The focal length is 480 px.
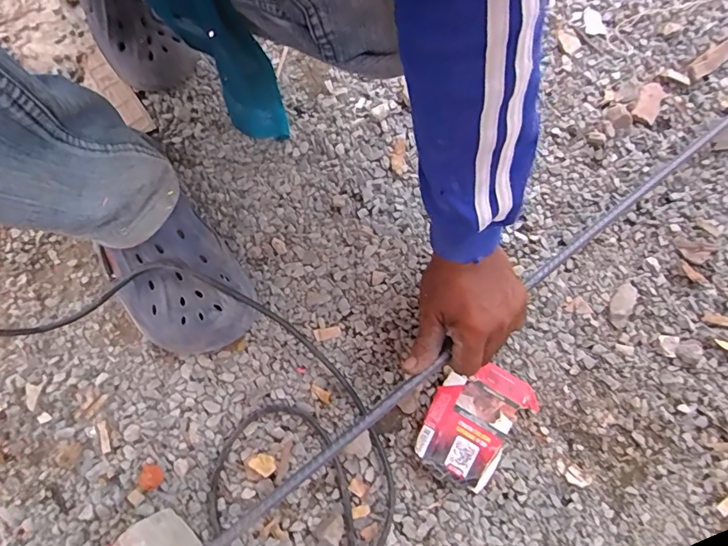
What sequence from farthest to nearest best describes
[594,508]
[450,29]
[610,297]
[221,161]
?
[221,161], [610,297], [594,508], [450,29]

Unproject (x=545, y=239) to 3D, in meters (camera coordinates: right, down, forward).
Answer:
(0.191, -0.036, 0.504)

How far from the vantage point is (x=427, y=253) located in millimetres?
495

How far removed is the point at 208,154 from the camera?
0.533m

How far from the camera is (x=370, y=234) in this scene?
1.657 ft

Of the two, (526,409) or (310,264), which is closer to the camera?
(526,409)

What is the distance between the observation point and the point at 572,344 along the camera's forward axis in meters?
0.476

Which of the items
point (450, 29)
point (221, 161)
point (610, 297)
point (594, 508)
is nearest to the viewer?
point (450, 29)

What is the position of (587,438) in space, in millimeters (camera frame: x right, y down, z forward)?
(214, 158, 455)

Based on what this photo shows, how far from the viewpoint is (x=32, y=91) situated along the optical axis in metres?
0.289

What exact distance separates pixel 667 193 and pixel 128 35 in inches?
23.26

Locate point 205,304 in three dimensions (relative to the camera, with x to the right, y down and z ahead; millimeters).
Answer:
(-142, 28, 438)

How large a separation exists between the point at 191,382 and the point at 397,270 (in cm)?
23.0

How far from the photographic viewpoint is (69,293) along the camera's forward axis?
0.497 meters

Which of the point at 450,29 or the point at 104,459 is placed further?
the point at 104,459

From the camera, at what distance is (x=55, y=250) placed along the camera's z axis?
507 millimetres

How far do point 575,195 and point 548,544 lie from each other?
34.4 cm

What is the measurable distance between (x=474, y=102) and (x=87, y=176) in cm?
28.7

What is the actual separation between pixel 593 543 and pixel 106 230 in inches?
19.84

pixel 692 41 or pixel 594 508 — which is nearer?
pixel 594 508

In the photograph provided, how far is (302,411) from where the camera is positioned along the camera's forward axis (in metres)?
0.464

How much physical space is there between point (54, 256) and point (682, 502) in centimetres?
65.8

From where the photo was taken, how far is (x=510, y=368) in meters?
0.469
